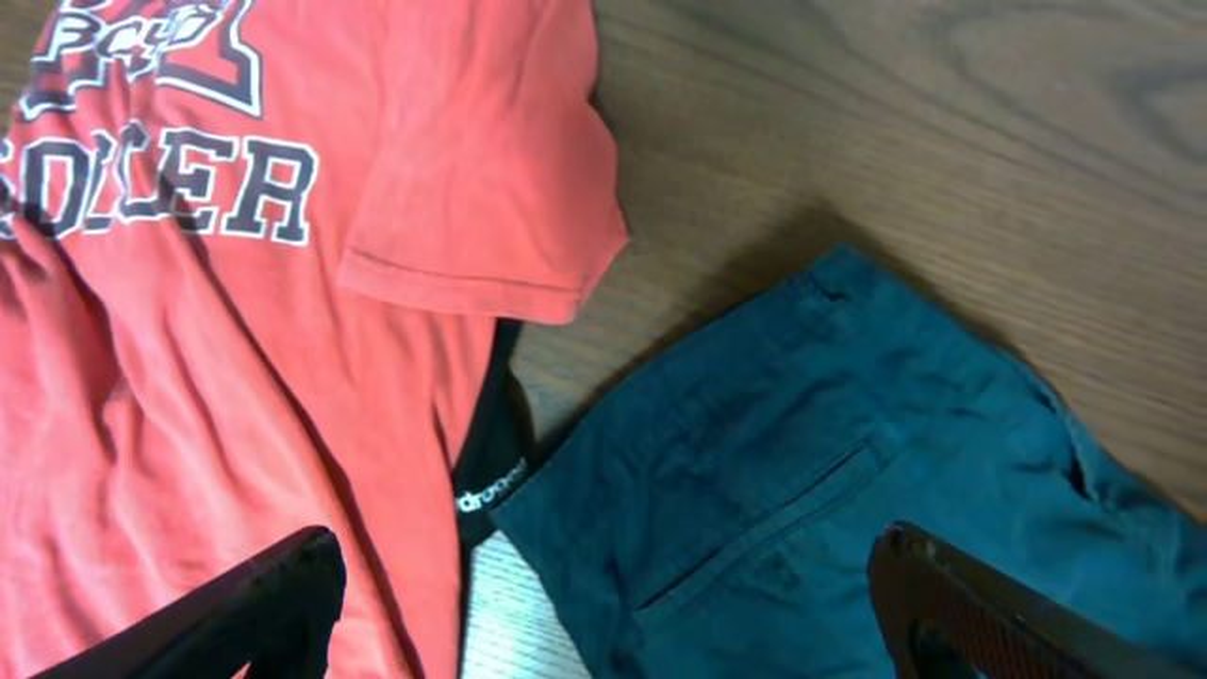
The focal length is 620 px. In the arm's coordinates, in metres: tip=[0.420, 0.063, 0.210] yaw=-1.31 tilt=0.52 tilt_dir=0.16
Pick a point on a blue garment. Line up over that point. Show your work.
Blue garment: pixel (832, 417)
Where the gripper would land: (584, 434)
Error right in the picture ≈ 0.115 m
Error up in the picture ≈ 0.010 m
Picture right, in the arm's axes = (cos(yaw), sin(yaw)) = (cos(-1.31), sin(-1.31)) = (0.258, -0.966)
Picture up, in the arm's axes = (-sin(yaw), cos(yaw)) = (0.966, 0.258)
Move = error right × picture right + error up × picture up = 0.115 × (0.258, -0.966) + 0.010 × (0.966, 0.258) = (0.039, -0.109) m
New position = tip + move = (0.420, 0.063) + (0.039, -0.109) = (0.459, -0.046) m
Distance to move = √(0.039² + (-0.109)²) = 0.116 m
Lined up already (within 0.02 m)? 0.116 ≥ 0.02, so no
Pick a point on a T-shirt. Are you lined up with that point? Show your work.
T-shirt: pixel (308, 172)
Where the gripper would land: (584, 434)
Error right in the picture ≈ -0.133 m
Error up in the picture ≈ 0.125 m
Picture right, in the arm's axes = (cos(yaw), sin(yaw)) = (cos(-1.31), sin(-1.31)) = (0.258, -0.966)
Picture up, in the arm's axes = (-sin(yaw), cos(yaw)) = (0.966, 0.258)
Move = error right × picture right + error up × picture up = -0.133 × (0.258, -0.966) + 0.125 × (0.966, 0.258) = (0.086, 0.161) m
New position = tip + move = (0.420, 0.063) + (0.086, 0.161) = (0.506, 0.224) m
Distance to move = √(0.086² + 0.161²) = 0.183 m
Lined up (within 0.02 m)? 0.183 ≥ 0.02, so no
